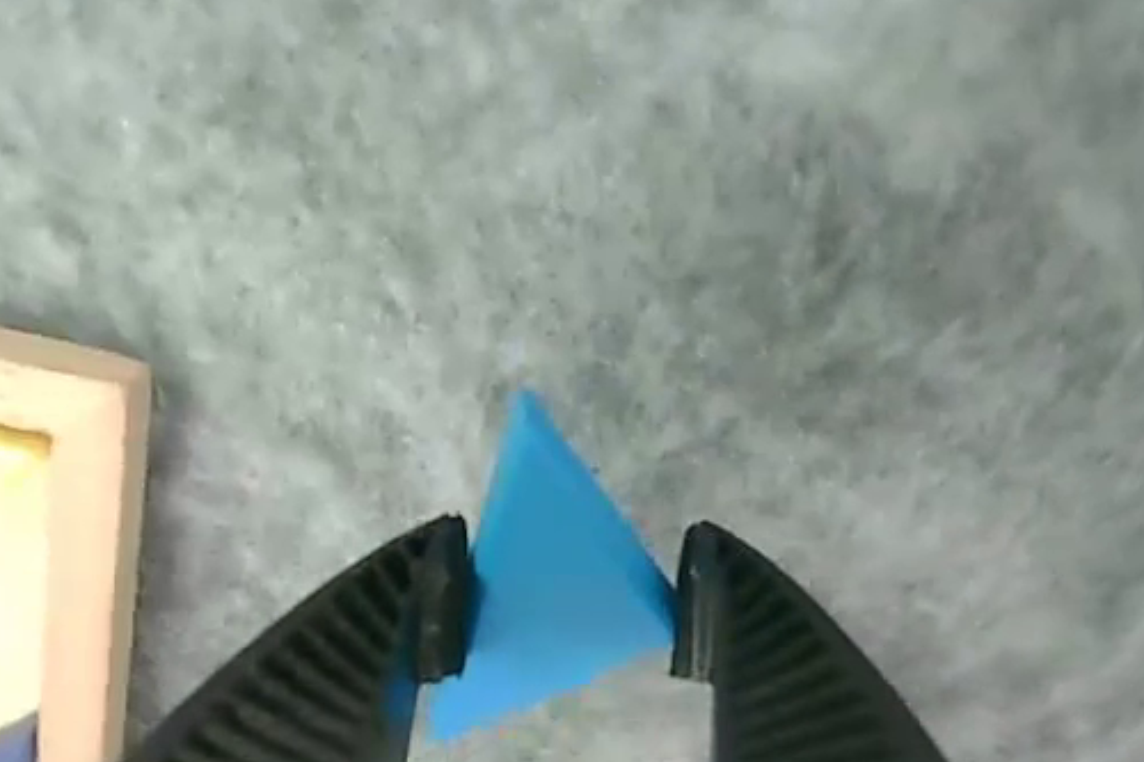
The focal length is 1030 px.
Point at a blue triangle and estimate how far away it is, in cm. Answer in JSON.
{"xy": [547, 566], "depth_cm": 12.2}
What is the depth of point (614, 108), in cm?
13.0
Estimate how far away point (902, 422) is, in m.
0.148
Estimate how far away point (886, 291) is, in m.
0.140
